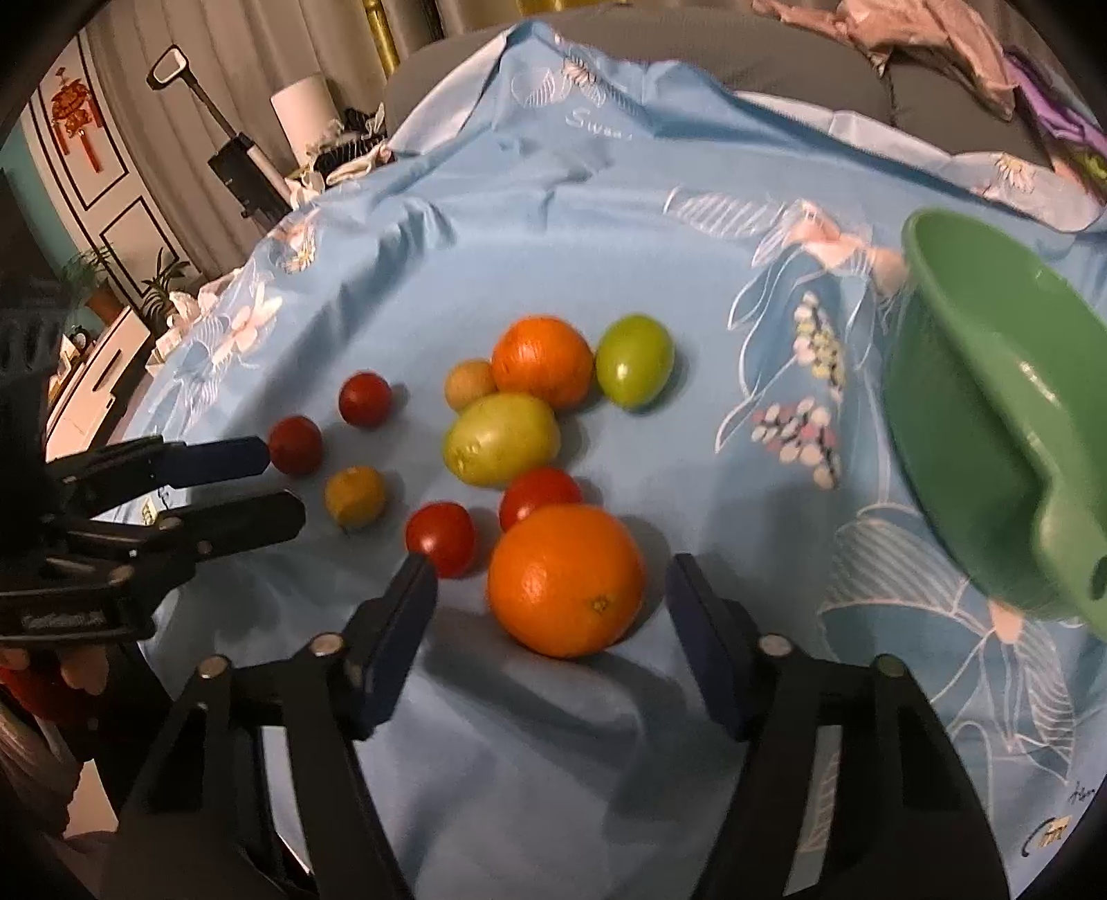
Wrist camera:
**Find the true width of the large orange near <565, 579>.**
approximately 4.3 cm

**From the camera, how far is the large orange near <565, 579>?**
approximately 10.5 cm

